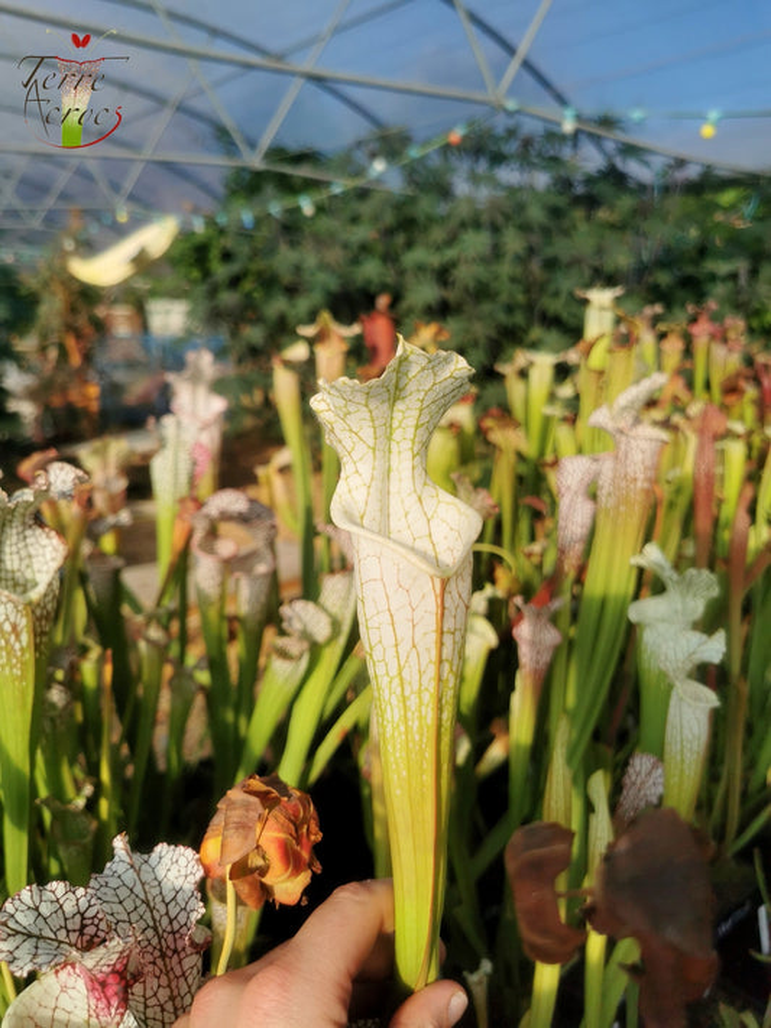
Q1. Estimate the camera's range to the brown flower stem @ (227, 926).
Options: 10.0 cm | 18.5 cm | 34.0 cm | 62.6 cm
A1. 34.0 cm

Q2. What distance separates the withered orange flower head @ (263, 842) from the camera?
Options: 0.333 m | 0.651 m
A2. 0.333 m

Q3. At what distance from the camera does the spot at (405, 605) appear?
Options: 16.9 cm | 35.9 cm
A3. 35.9 cm

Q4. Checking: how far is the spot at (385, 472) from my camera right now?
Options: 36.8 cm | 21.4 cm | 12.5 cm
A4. 36.8 cm

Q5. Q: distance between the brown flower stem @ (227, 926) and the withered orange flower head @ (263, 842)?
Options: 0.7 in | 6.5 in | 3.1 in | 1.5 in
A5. 1.5 in

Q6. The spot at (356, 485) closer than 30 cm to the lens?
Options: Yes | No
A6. No

